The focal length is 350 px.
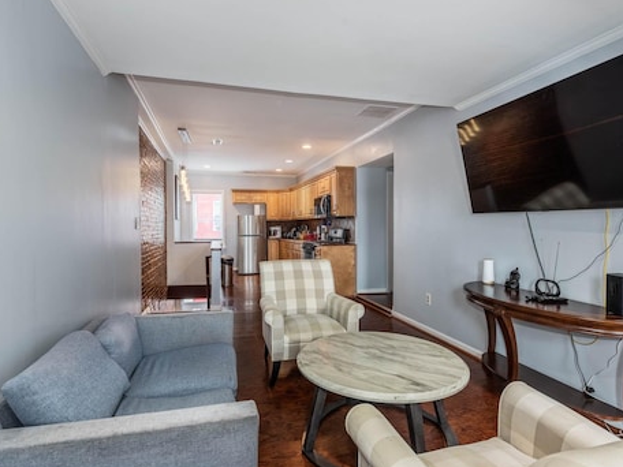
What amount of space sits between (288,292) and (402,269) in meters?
1.94

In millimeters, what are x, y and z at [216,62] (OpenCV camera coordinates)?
(-666, -1201, 2439)

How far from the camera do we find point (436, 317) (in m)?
3.85

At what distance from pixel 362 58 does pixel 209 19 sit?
101cm

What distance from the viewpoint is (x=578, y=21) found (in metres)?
2.00

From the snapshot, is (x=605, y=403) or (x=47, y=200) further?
(x=605, y=403)

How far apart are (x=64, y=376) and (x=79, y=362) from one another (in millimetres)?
155

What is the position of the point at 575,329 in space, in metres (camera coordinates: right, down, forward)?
(1.51, 0.55, 2.02)

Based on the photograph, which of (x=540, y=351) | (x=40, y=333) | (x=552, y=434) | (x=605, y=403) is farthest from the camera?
(x=540, y=351)

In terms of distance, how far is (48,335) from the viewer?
1.70 m

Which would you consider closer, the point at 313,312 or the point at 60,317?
the point at 60,317

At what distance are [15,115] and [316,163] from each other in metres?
6.25

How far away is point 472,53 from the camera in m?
2.36

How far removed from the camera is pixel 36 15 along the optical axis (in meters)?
1.60

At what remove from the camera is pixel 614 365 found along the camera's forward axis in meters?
2.19

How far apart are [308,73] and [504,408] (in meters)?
2.38

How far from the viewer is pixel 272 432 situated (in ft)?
6.93

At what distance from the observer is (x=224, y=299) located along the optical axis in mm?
5855

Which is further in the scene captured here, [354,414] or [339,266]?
[339,266]

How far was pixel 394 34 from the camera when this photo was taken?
2.09 metres

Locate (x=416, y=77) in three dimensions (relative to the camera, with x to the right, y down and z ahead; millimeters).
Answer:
(805, -1209, 2705)

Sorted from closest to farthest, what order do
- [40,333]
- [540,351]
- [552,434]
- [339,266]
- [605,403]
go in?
[552,434], [40,333], [605,403], [540,351], [339,266]

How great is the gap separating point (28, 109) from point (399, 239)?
3953 millimetres
